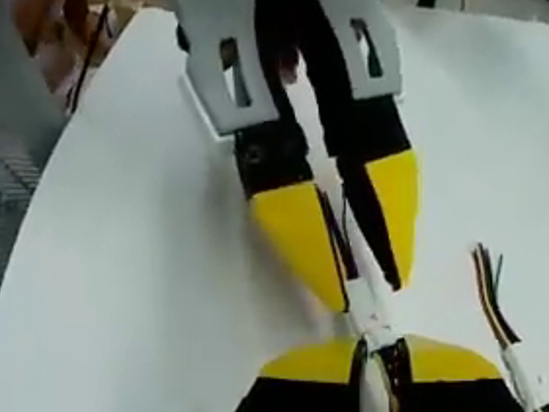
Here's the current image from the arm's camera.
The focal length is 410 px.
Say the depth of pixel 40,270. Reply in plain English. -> Pixel 40,270 appears at a camera distance of 20.4 cm.
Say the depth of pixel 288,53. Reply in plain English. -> Pixel 288,53 appears at a camera distance of 17.3 cm.
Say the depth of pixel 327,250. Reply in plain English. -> Pixel 327,250 appears at a camera distance of 13.7 cm.
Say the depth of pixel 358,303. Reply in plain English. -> Pixel 358,303 appears at a camera distance of 13.9 cm.
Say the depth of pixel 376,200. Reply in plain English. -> Pixel 376,200 appears at a camera distance of 14.1 cm.
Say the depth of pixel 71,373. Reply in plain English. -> Pixel 71,373 appears at a camera distance of 16.4 cm.
